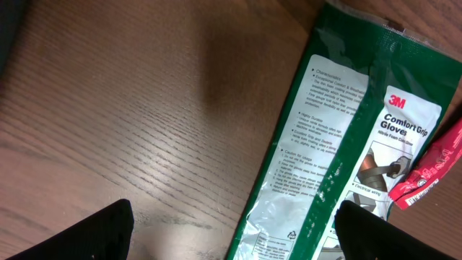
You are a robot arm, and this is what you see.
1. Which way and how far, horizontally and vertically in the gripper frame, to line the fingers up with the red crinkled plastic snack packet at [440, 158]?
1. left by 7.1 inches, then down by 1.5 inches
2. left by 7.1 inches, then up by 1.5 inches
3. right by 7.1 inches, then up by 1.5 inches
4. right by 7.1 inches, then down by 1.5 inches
4. right by 7.1 inches, then down by 1.5 inches
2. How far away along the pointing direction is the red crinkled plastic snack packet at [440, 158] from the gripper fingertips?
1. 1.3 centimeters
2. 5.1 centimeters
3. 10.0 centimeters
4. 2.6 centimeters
3. 10.0 centimeters
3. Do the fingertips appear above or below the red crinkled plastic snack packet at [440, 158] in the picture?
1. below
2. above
1. below
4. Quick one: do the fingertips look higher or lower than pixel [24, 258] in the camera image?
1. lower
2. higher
2. higher
